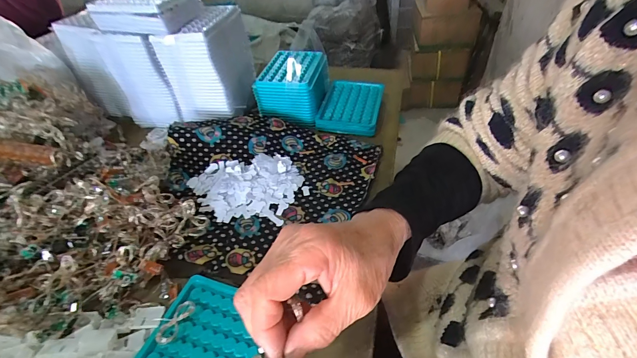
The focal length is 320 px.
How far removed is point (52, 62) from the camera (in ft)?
1.619

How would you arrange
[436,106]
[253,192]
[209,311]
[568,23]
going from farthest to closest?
[436,106] → [253,192] → [209,311] → [568,23]

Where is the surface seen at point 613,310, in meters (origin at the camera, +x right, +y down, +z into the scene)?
(0.122, 0.054, 0.131)

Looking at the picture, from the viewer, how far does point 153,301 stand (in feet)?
1.034

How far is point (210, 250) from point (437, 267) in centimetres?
30.1

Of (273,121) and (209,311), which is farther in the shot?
(273,121)

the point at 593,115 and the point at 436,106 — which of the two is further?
the point at 436,106

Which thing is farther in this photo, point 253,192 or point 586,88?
point 253,192

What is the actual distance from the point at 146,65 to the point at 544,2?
1.383 meters

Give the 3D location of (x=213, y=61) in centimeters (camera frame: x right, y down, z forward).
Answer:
(-14.7, -16.5, 44.5)

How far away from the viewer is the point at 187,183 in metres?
0.433

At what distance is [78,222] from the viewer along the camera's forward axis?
0.348 meters

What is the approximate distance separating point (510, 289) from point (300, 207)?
238 mm

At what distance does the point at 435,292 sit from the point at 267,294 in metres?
0.289

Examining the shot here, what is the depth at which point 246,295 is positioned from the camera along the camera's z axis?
0.189 m

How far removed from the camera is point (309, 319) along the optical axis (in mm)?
187

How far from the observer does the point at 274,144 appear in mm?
466

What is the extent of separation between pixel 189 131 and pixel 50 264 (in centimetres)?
21.4

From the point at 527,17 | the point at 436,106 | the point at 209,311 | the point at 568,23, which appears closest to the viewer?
the point at 568,23

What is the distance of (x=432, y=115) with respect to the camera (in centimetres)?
190.7

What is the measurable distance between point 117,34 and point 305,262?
1.467 ft

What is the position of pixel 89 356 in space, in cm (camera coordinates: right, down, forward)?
(-19.2, 14.9, 26.6)

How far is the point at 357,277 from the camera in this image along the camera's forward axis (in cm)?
19.4
